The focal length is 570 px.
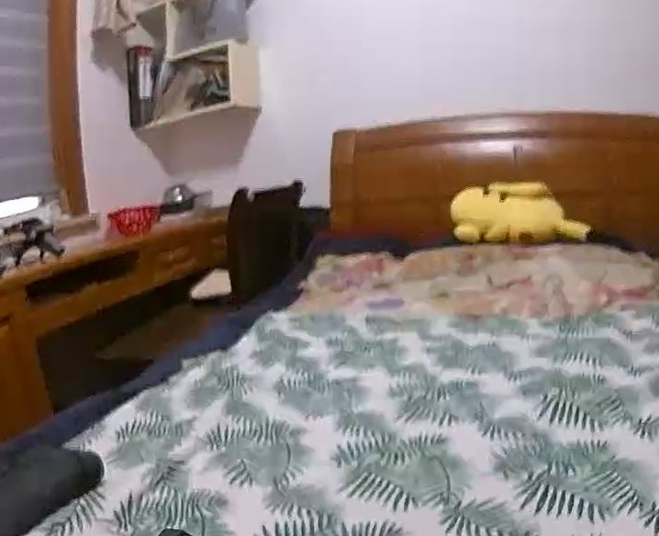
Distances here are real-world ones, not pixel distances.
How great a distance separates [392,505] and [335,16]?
211.5 cm

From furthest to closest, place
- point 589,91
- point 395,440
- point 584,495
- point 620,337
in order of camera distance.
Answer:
1. point 589,91
2. point 620,337
3. point 395,440
4. point 584,495

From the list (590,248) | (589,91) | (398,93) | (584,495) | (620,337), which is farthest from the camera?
(398,93)

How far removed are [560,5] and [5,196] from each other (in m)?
2.150

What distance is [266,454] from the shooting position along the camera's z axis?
2.305 ft

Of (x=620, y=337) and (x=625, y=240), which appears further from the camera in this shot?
(x=625, y=240)

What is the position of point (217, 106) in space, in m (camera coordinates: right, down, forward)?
(-0.473, -0.671, 2.234)

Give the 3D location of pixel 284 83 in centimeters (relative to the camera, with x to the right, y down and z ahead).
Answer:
(-21.1, -79.3, 234.5)

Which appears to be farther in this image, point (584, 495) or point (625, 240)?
point (625, 240)

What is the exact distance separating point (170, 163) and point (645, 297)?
7.015 feet

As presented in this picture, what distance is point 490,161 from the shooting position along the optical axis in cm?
200.1

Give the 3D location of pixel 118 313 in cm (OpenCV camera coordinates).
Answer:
(-72.1, 12.8, 183.1)

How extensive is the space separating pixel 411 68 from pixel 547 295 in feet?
3.892

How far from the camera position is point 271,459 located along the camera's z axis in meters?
0.695

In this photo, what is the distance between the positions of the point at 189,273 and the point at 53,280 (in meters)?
0.613

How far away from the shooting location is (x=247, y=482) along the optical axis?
63.7 centimetres

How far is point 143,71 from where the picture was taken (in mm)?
2309

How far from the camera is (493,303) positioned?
138.9 centimetres

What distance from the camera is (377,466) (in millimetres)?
640

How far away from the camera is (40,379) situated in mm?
1390

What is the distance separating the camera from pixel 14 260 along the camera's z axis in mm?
1643

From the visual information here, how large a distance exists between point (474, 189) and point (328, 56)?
878 mm

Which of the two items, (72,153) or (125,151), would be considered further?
(125,151)
